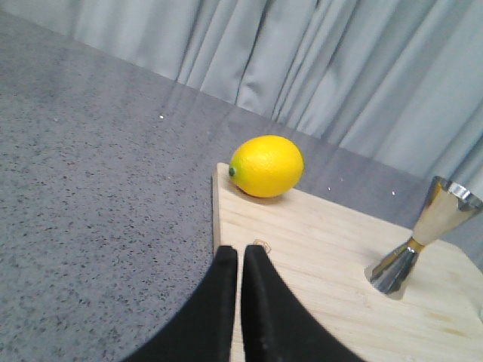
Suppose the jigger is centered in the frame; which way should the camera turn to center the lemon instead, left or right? Left.
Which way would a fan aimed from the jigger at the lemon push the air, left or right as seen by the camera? Left.
